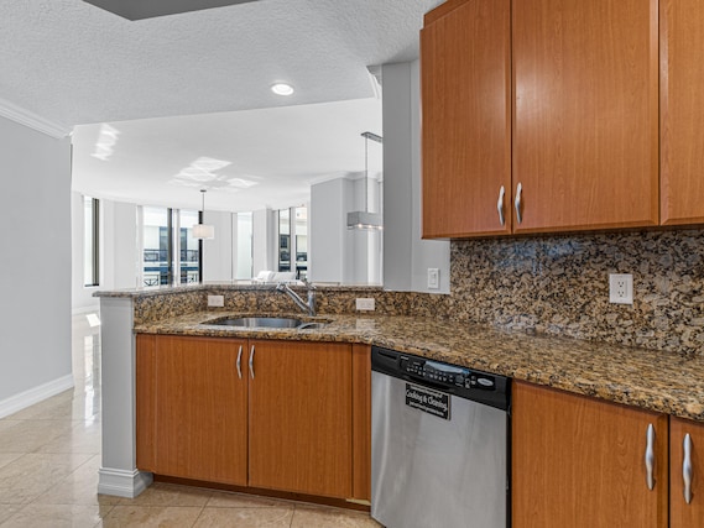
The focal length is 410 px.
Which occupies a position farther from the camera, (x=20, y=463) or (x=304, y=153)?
(x=304, y=153)

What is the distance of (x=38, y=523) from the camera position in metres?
1.89

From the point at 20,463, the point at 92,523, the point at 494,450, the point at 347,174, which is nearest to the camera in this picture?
the point at 494,450

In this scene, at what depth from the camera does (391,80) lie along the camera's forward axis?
8.21 ft

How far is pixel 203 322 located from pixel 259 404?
0.60 m

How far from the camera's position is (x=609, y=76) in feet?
4.32

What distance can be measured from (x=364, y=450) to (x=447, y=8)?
201 cm

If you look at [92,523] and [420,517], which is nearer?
[420,517]

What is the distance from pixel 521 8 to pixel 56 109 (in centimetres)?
355

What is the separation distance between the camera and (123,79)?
2769mm

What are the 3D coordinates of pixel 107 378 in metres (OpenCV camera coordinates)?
(-1.29, 0.60, 2.15)

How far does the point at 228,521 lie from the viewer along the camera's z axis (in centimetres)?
191

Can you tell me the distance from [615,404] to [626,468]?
0.53 feet

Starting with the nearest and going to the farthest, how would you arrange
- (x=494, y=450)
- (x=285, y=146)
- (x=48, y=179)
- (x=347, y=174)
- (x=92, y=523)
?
(x=494, y=450) → (x=92, y=523) → (x=48, y=179) → (x=285, y=146) → (x=347, y=174)

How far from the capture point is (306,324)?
7.87ft

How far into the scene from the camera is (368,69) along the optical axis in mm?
2577

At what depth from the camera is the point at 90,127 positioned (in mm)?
4343

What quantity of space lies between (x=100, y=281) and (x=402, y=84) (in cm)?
883

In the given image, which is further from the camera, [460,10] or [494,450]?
[460,10]

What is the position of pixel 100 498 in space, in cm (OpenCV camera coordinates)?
(-128, 120, 209)

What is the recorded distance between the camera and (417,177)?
95.9 inches

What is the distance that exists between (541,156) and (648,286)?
656mm

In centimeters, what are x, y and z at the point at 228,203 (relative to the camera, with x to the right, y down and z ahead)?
(-299, -147, 987)
